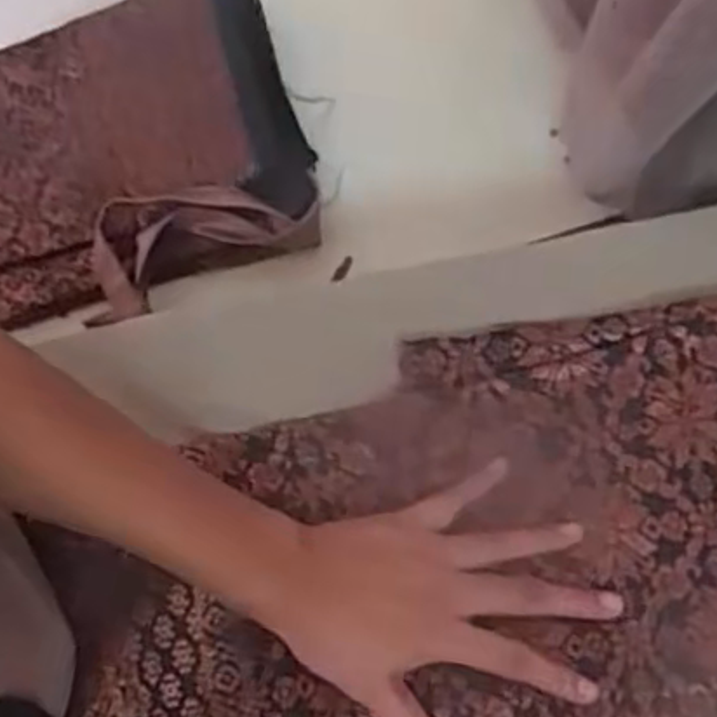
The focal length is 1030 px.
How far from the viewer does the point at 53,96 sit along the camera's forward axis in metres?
0.75

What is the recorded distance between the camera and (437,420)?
0.55 metres

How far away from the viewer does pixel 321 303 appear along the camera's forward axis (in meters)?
0.59

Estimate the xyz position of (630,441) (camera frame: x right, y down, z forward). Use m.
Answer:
(0.146, 0.045, 0.549)

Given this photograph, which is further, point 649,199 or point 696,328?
point 649,199

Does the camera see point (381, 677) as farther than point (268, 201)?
No

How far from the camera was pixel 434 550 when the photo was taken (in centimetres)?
51.4

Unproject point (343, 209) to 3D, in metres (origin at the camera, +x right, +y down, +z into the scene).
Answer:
(-0.011, -0.108, 0.761)

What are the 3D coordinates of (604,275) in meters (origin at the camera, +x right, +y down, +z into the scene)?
(0.140, -0.046, 0.589)

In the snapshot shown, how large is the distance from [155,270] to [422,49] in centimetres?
28.5

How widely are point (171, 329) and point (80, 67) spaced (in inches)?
11.07

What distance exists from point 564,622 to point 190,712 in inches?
7.72

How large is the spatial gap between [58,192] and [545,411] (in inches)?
15.22

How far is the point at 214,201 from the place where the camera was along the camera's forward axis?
0.72 m

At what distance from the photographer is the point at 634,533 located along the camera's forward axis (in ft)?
1.75

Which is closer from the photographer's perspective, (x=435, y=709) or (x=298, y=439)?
(x=435, y=709)

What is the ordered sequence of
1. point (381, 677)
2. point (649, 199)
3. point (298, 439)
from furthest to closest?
1. point (649, 199)
2. point (298, 439)
3. point (381, 677)

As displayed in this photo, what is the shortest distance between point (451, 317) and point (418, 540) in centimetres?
13.2

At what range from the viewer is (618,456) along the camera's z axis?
1.796 ft

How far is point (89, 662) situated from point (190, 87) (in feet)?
1.40

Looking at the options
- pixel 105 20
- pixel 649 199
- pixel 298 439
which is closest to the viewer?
pixel 298 439

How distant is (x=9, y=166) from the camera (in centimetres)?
74.1

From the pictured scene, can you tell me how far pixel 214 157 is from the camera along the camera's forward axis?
28.72 inches
